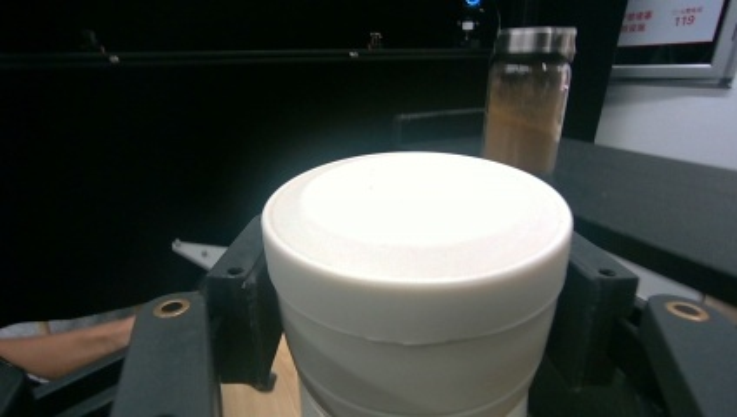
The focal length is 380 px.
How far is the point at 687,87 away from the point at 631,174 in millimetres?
1286

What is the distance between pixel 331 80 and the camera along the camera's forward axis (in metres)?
1.271

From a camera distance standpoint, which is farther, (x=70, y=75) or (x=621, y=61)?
(x=621, y=61)

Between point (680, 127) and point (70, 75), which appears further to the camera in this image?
point (680, 127)

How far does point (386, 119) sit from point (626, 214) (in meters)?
1.214

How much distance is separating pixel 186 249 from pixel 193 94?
2.468 ft

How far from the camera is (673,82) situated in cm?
124.6

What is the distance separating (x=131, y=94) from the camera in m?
1.077

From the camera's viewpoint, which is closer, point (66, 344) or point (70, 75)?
point (66, 344)

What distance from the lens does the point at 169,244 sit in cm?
126.3

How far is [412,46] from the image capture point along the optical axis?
1.364m

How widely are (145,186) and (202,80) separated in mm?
377

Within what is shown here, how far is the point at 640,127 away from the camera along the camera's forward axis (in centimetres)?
136.3

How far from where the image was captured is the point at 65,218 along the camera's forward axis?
3.720 ft

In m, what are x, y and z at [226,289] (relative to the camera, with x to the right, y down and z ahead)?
(-0.027, 0.015, 0.071)

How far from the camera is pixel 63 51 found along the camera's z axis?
3.290ft

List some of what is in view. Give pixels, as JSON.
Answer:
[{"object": "white jar", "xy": [418, 280]}]

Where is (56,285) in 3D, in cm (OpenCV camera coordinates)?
(-99.5, 24.8, 120.0)
